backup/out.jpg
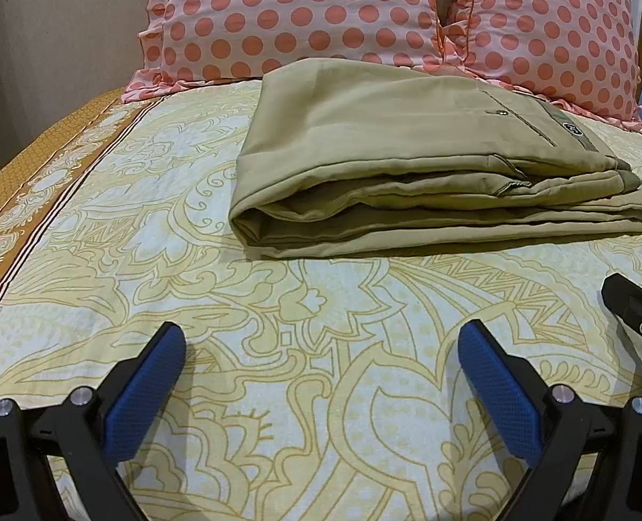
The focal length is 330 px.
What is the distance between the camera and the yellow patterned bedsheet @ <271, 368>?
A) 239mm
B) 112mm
B)

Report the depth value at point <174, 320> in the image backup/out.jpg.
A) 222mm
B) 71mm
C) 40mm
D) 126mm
D)

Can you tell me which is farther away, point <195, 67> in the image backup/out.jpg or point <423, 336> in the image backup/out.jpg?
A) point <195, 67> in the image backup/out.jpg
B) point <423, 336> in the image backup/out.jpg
A)

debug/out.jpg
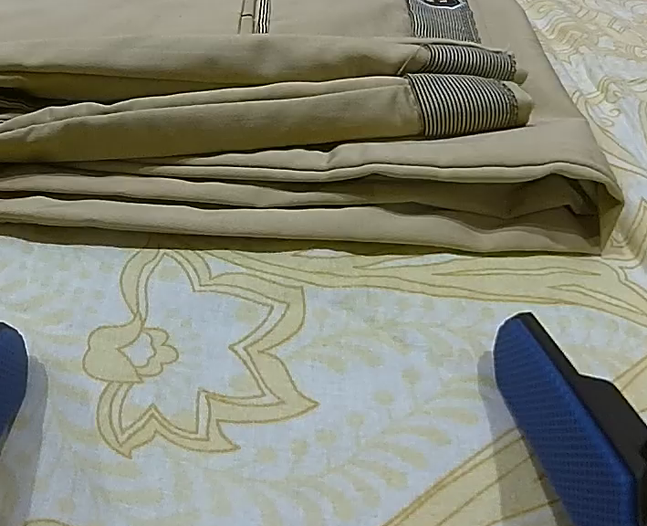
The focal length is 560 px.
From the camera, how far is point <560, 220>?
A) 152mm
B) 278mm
A)

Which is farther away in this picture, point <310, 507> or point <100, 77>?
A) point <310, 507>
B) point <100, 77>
B)

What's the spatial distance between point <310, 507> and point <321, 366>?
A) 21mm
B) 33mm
B)

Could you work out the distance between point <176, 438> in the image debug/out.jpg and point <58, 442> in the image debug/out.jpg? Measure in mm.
24mm

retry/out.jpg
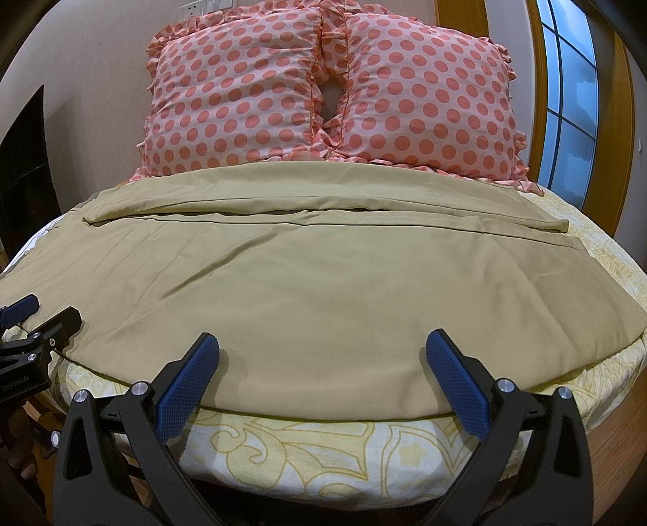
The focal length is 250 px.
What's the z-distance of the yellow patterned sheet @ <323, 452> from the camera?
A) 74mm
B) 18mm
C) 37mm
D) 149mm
A)

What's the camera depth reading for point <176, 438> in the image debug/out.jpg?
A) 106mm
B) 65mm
A)

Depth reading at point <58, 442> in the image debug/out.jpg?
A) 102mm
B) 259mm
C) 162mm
A)

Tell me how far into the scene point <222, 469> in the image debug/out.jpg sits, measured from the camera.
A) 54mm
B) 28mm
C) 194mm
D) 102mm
D)

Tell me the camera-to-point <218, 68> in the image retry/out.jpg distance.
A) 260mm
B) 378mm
B)

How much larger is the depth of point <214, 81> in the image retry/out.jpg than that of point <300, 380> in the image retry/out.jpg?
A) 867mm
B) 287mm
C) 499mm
B)

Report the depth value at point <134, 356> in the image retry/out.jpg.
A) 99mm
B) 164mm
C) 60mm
A)

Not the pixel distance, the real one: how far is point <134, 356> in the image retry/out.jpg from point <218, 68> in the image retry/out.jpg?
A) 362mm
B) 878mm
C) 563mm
C)

